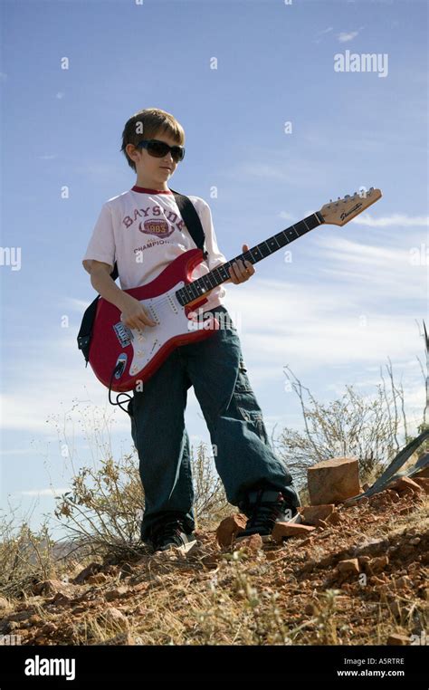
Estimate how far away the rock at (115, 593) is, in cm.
405.9
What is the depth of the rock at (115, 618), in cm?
360.6
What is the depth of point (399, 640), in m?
2.754
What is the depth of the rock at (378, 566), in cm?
338.9
